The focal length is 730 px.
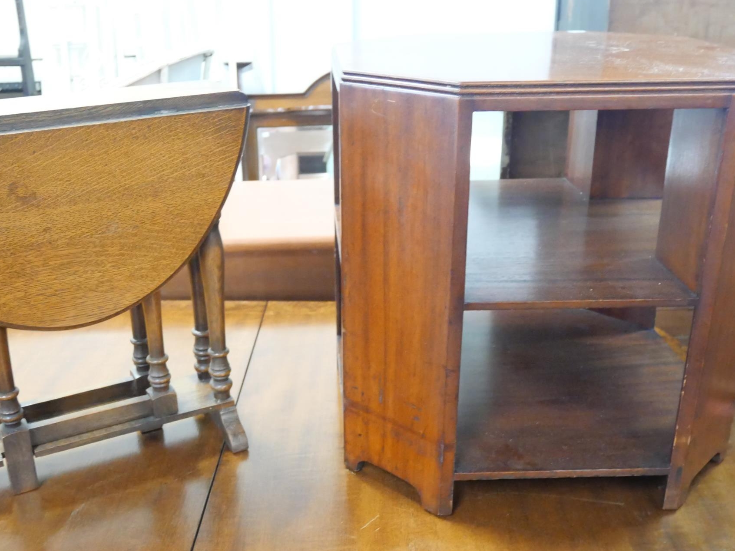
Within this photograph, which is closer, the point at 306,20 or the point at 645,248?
the point at 645,248

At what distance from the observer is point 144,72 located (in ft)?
7.66

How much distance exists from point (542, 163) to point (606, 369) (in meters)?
0.74

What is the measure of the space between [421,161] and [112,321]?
34.3 inches

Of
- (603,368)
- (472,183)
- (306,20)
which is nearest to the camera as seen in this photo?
(603,368)

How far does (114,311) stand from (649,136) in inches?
32.4

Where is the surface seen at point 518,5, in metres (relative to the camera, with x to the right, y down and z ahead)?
(0.56, -1.00, 2.80)

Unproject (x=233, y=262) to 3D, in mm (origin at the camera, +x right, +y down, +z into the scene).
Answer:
(-290, -29, 1571)

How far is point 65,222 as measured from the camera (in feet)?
2.52

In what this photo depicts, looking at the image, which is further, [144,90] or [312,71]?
[312,71]

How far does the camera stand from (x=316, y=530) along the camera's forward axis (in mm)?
860

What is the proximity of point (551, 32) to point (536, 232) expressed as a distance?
332 mm

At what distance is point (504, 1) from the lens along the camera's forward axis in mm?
2801

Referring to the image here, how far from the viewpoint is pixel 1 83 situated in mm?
3127

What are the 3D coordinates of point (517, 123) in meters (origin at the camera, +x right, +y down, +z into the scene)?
(0.33, -0.34, 1.67)

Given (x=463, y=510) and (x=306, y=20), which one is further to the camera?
(x=306, y=20)

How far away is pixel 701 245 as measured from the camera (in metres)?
0.79

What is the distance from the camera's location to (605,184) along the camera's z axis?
117 centimetres

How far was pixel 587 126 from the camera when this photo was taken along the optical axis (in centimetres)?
120

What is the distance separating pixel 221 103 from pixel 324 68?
230 cm

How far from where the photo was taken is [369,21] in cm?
289

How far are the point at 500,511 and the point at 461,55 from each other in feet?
1.81

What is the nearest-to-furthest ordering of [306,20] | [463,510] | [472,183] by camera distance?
[463,510] < [472,183] < [306,20]
